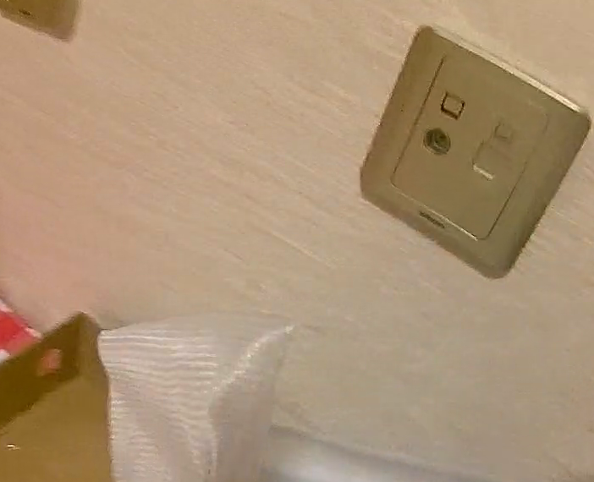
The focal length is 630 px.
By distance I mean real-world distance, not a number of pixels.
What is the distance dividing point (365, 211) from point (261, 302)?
0.09 meters

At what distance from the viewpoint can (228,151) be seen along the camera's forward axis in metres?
0.34

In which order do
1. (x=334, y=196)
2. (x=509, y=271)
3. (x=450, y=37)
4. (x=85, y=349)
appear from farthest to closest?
(x=85, y=349) > (x=334, y=196) > (x=509, y=271) > (x=450, y=37)

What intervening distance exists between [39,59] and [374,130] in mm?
242

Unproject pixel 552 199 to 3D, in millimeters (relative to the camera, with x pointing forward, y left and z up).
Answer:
(263, -112, 21)

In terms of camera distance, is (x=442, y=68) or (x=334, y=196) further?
(x=334, y=196)

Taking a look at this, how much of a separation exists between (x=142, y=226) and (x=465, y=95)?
0.732 ft

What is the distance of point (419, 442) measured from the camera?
33.9 centimetres

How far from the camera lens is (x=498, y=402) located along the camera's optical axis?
306 millimetres

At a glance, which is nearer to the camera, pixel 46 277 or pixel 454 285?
pixel 454 285

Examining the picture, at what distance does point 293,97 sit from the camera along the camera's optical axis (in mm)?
312

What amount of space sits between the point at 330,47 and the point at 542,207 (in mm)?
121

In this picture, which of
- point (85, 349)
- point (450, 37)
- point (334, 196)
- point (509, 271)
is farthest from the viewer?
point (85, 349)

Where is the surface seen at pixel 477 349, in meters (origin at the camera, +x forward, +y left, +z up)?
(0.304, -0.091, -0.051)

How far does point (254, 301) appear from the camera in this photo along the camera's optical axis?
368 millimetres

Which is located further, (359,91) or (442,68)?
(359,91)

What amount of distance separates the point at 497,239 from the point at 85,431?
30.8 centimetres

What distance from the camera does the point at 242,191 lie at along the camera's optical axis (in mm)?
348

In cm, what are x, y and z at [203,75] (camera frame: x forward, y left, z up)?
(33.5, 4.9, 9.1)

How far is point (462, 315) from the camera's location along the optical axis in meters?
0.30

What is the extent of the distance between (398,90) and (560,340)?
13.7 cm

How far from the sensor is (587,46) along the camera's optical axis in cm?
23.3

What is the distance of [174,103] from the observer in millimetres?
351
